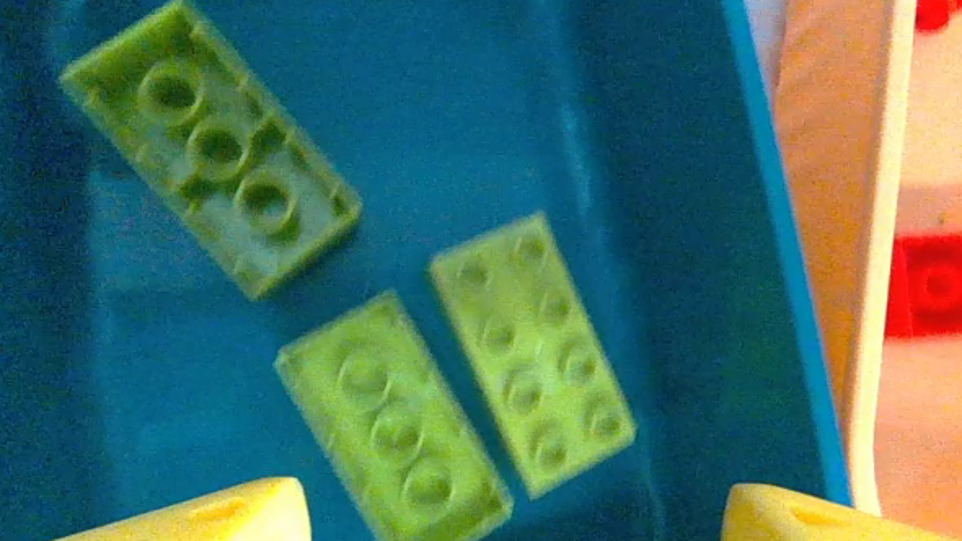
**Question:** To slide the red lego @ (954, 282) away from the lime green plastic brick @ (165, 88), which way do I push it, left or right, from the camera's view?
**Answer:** right

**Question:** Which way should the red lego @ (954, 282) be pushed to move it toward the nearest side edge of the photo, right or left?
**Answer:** right

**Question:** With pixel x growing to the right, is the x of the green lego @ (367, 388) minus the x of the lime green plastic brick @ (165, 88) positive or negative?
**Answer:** positive

